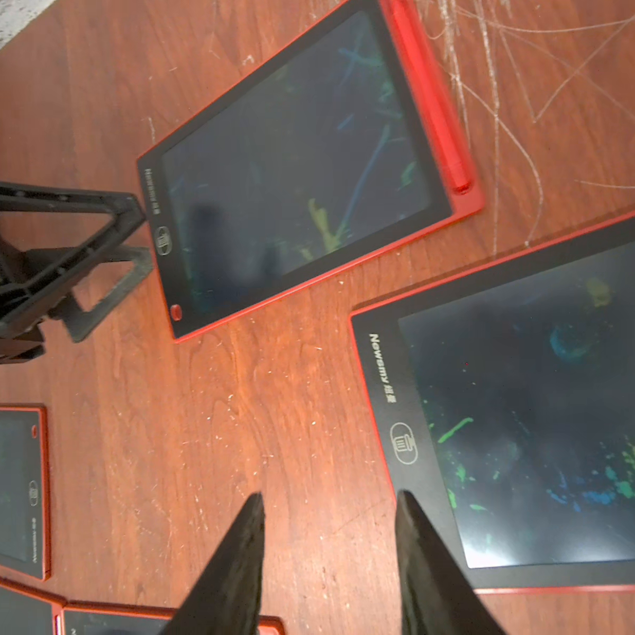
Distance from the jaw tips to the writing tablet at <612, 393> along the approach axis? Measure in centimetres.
6.3 centimetres.

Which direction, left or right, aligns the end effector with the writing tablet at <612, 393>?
Right.

